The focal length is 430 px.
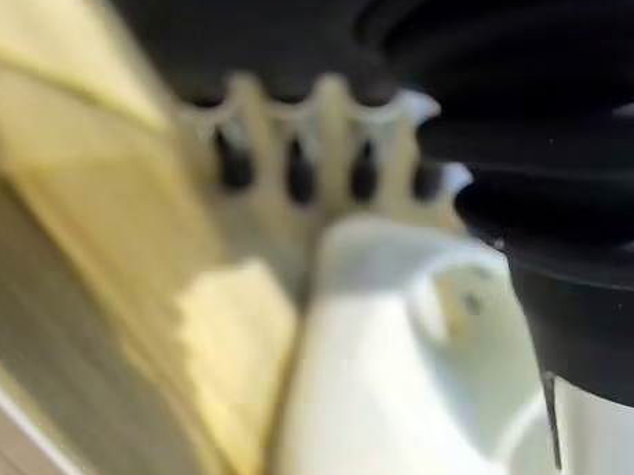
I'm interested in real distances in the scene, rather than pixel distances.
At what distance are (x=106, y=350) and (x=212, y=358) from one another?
3.8 centimetres

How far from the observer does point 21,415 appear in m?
0.09

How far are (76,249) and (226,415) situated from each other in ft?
0.23

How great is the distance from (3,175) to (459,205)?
0.11 m

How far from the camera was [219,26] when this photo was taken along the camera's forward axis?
9.2 cm

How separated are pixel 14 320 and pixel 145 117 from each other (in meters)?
0.08

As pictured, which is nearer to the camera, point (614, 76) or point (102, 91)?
point (614, 76)

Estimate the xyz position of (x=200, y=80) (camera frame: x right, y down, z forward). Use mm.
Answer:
(-27, -37, 109)

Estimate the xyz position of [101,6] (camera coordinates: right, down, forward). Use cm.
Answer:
(-6.9, -7.4, 15.4)

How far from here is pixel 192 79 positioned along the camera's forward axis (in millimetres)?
110

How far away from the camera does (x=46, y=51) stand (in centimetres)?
13.3

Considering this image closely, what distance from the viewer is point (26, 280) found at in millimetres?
108

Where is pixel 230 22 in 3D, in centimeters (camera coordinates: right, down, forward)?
(-1.6, -4.1, 9.0)

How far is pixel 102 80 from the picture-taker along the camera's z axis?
0.481 ft

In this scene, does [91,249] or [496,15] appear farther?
[91,249]

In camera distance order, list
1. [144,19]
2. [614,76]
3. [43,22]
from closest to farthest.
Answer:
[614,76] → [144,19] → [43,22]

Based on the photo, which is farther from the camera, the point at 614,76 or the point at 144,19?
the point at 144,19

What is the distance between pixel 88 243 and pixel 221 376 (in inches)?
2.37

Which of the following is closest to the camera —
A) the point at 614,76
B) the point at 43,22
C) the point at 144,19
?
the point at 614,76

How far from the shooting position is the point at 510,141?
2.33 inches

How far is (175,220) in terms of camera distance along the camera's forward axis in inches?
6.10

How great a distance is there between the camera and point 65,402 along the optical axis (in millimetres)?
107

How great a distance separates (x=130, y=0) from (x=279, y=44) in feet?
0.10
